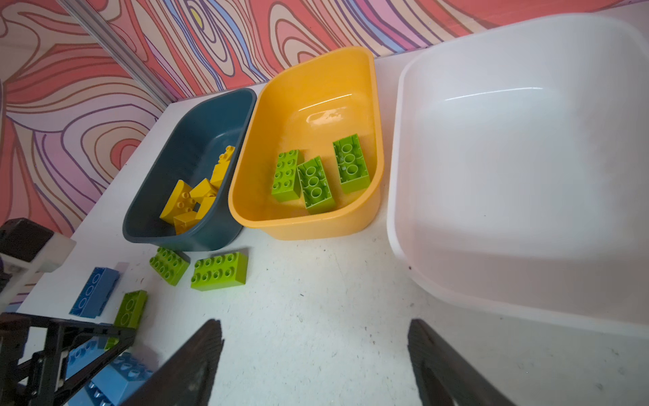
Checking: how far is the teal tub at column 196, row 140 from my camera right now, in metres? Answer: In camera coordinates, the teal tub at column 196, row 140 has a depth of 0.415 metres.
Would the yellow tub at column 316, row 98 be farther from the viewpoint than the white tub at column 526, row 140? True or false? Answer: true
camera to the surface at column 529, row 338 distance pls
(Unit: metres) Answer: Looking through the camera, the surface at column 529, row 338 is about 0.156 metres away.
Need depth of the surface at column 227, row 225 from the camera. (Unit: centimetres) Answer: The range from the camera to the surface at column 227, row 225 is 27.0 centimetres.
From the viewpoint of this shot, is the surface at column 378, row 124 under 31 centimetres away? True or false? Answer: true
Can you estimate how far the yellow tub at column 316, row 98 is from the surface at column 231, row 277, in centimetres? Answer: The straight-line distance between the surface at column 231, row 277 and the yellow tub at column 316, row 98 is 27.5 centimetres.
